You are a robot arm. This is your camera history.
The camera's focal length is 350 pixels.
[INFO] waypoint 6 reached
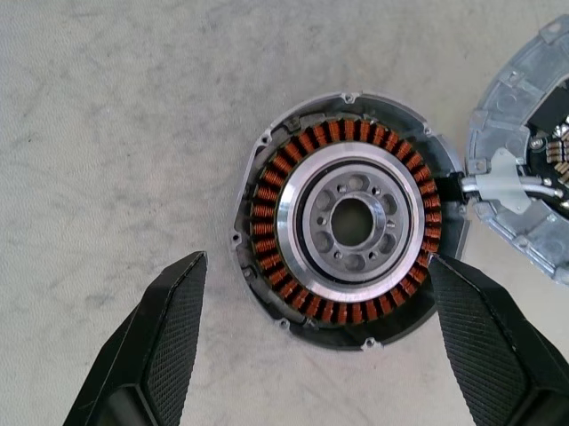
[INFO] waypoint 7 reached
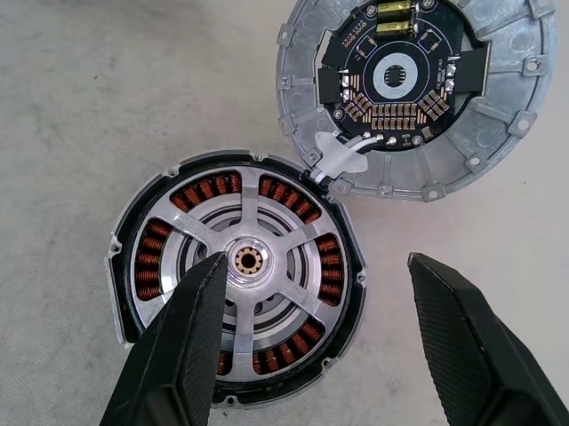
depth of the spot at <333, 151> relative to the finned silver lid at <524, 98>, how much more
Around 2.5 cm.
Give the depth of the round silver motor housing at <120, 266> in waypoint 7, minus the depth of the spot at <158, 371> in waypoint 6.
4.6 cm.
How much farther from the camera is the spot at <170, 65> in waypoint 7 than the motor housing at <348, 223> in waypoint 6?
4.4 cm.
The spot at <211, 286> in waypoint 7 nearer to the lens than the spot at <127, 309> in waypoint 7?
Yes.
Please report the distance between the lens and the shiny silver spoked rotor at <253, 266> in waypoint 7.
Around 12.1 cm.
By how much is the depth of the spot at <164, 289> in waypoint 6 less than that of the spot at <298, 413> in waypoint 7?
6.0 cm.
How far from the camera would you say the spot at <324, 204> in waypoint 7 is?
Around 12.9 cm.
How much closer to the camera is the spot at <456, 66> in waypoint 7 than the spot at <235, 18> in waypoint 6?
2.5 cm.
